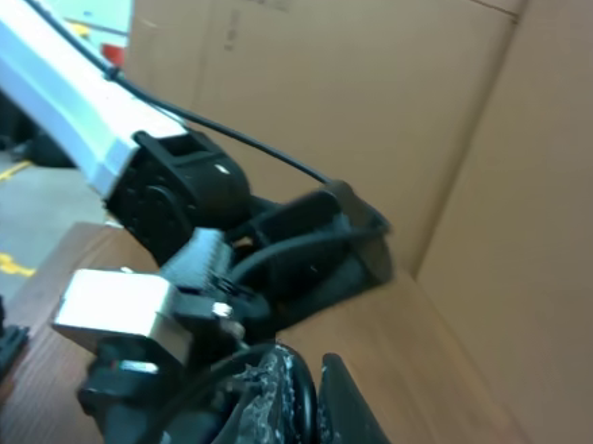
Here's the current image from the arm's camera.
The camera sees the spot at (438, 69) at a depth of 100.7 centimeters.
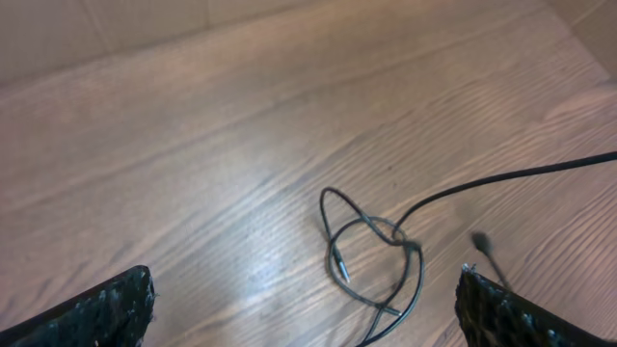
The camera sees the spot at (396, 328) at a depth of 39.9 centimeters.
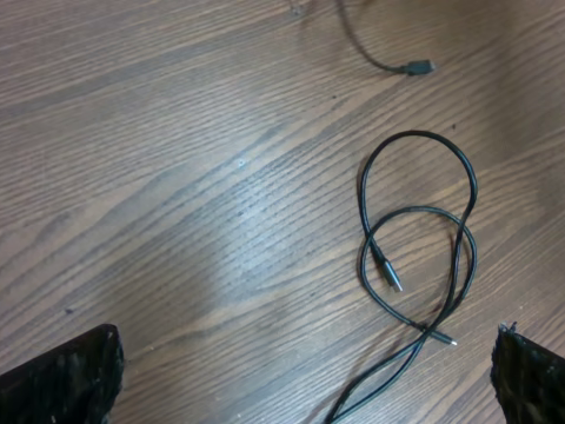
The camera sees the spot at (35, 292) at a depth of 29.8 centimeters.
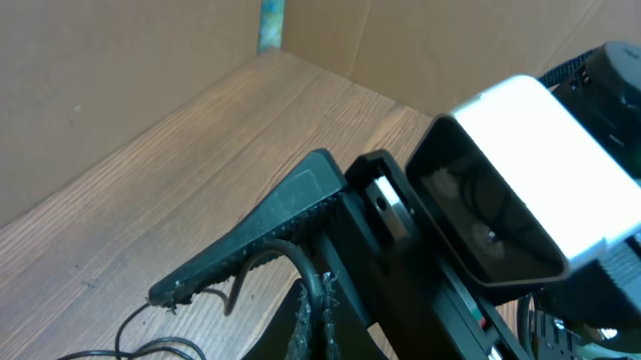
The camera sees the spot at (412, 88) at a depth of 80.6 centimeters.
